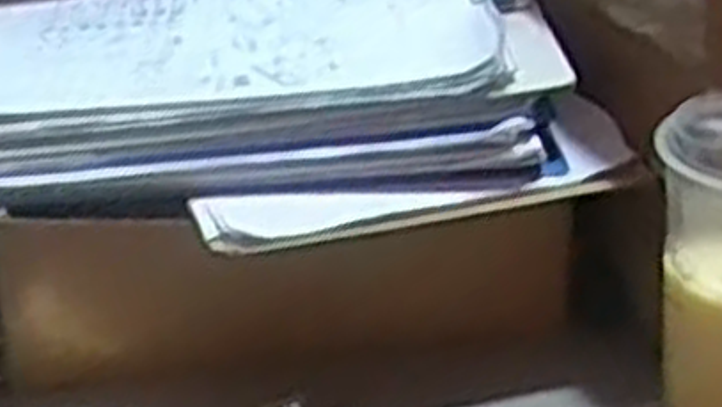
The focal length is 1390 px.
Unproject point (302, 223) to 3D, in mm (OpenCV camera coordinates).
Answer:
(-28, 9, 663)

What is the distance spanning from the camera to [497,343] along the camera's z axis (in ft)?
2.410

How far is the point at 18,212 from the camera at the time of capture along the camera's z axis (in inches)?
26.83

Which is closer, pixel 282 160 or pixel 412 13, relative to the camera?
pixel 282 160

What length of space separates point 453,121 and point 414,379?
142mm

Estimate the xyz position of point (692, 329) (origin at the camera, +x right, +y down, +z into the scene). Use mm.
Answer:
(153, 58, 631)

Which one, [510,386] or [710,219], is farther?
[510,386]

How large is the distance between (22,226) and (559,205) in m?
0.260

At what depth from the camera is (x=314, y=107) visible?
2.284 ft

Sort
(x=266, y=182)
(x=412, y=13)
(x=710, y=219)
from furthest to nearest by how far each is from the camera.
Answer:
1. (x=412, y=13)
2. (x=266, y=182)
3. (x=710, y=219)

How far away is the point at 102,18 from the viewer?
0.812m

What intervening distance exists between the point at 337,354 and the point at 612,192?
0.544ft

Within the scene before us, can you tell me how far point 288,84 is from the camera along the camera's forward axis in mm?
708

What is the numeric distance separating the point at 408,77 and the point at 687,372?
200 millimetres

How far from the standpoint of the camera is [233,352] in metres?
0.727

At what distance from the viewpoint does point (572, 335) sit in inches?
29.03

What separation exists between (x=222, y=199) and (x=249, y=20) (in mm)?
153

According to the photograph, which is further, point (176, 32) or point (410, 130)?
point (176, 32)

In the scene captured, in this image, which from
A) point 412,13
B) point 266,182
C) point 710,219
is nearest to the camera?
point 710,219

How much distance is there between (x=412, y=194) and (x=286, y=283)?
7.8 centimetres

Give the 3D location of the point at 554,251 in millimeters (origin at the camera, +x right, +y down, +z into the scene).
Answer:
(100, 25, 710)

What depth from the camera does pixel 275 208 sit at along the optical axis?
672mm

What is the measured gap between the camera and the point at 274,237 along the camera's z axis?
0.643 m
